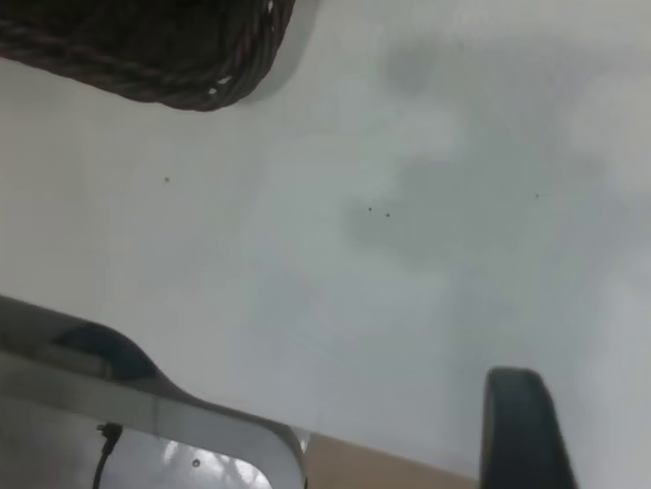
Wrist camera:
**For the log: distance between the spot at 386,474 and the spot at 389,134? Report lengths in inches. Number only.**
37.6

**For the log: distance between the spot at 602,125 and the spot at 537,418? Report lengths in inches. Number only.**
14.0

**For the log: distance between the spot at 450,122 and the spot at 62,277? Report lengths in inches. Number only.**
8.7

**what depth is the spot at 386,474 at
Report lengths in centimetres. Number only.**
130.2

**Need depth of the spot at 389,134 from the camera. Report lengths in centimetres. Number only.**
43.9

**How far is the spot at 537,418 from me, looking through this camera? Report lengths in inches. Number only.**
4.3

